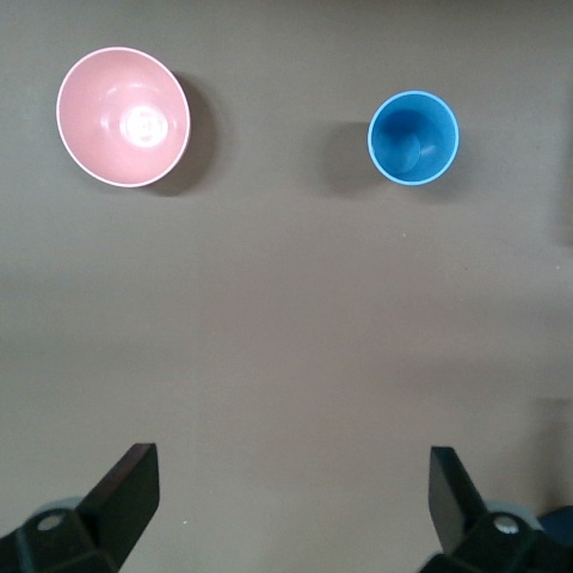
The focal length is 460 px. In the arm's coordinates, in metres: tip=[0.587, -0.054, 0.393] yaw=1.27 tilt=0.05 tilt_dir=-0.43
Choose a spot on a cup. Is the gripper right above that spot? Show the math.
Cup: at (414, 125)
Where the gripper would land: (318, 284)
Offset right in the picture ≈ 0.106 m
Offset up in the picture ≈ 0.176 m
Picture right, in the arm's axes = (cos(yaw), sin(yaw)) = (cos(1.27), sin(1.27)) = (0.296, 0.955)
Picture up, in the arm's axes = (-sin(yaw), cos(yaw)) = (-0.955, 0.296)
Move = offset right * picture right + offset up * picture up = 0.106 * (0.296, 0.955) + 0.176 * (-0.955, 0.296) = (-0.137, 0.153) m
New position = tip + move = (0.587, -0.054) + (-0.137, 0.153) = (0.450, 0.099) m
Length of the move = sqrt((-0.137)^2 + 0.153^2) = 0.205 m
Lined up (within 0.02 m)? 0.205 >= 0.02, so no
